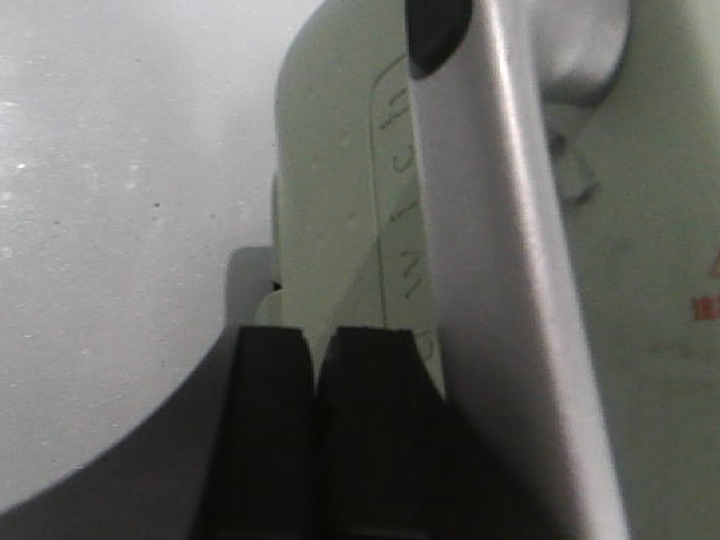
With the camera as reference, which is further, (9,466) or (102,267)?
(102,267)

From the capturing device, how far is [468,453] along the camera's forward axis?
8.8cm

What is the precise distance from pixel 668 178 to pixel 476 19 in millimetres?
38

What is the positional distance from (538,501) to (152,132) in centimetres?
29.7

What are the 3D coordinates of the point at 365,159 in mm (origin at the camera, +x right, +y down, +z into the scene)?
(2, -28, 179)

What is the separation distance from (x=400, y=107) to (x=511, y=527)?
113 mm

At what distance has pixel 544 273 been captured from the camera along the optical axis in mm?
96

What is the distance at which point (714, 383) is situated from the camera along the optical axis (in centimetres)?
10.4

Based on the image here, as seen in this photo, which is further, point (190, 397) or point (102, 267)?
point (102, 267)

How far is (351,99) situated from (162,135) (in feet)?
0.599

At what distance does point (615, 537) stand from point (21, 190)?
0.287 metres

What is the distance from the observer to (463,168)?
106mm

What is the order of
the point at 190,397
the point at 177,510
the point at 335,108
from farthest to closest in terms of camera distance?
the point at 335,108 → the point at 190,397 → the point at 177,510

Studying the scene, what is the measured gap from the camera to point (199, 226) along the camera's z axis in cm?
33.9

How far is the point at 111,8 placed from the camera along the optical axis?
35.0 cm

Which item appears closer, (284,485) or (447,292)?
(284,485)

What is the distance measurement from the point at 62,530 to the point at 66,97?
11.86 inches

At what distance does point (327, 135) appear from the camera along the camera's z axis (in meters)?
0.197

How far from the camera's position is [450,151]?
4.27 inches

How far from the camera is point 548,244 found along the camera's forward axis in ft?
0.318

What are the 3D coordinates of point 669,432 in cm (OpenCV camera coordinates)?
(4.4, 2.3, 10.8)

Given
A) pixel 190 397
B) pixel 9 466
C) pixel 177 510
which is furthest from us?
pixel 9 466

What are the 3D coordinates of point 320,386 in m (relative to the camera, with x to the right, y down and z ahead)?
(-0.006, 0.017, 0.107)
